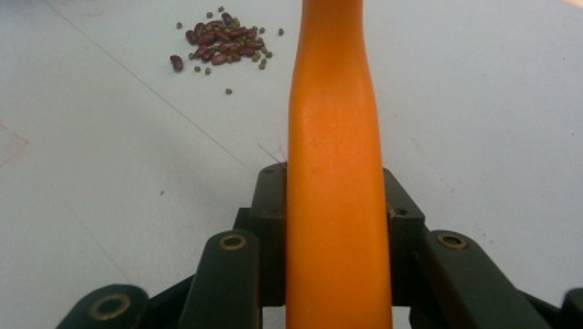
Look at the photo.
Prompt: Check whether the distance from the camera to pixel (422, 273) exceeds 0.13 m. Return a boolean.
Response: false

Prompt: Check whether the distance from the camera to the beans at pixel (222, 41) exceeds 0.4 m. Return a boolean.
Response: false

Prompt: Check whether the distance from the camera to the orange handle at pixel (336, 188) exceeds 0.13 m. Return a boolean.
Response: false

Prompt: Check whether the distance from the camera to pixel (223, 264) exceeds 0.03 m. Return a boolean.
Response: true

